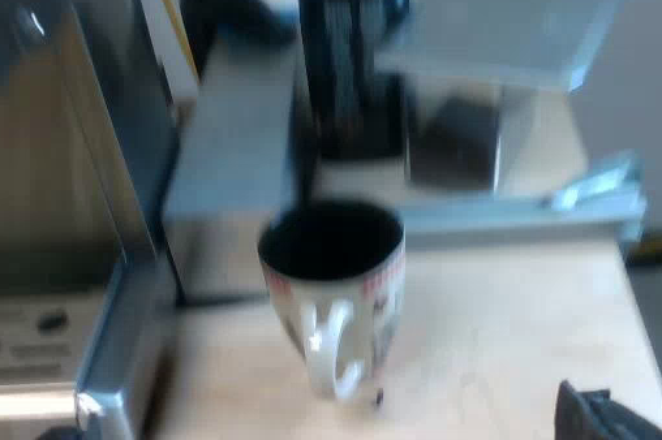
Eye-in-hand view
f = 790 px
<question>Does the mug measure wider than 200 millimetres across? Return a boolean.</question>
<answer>false</answer>
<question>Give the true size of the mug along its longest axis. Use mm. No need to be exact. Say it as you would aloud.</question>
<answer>one hundred twenty millimetres</answer>
